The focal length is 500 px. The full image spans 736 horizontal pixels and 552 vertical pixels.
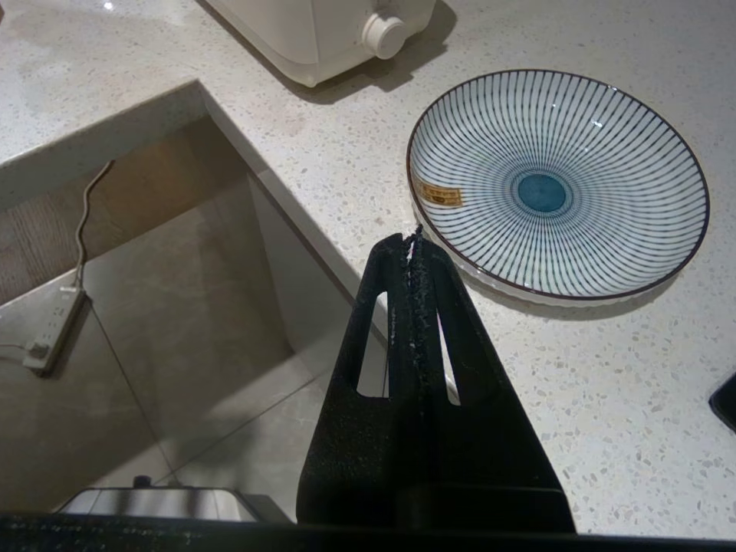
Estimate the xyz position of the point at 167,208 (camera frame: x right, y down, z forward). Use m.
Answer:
(-0.584, -0.196, 1.429)

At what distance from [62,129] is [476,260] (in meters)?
0.320

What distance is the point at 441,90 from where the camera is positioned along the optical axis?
0.391 meters

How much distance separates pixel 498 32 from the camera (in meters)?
0.427

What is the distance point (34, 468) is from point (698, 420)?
124.3 centimetres

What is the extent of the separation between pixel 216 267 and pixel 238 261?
6.2 cm

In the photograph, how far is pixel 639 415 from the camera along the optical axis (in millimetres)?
269

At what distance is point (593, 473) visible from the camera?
254 millimetres

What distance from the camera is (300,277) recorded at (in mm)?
624

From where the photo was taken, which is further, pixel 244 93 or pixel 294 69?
pixel 244 93

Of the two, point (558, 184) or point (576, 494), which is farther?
point (558, 184)

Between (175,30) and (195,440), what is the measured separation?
0.901 m

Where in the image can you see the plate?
(556, 185)

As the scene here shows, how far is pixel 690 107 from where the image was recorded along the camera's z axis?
15.26 inches

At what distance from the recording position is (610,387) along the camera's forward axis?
27.7 cm

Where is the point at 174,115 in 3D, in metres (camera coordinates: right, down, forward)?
(-0.161, -0.133, 0.408)

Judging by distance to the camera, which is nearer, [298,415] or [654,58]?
[654,58]

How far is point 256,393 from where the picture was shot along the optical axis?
3.731ft
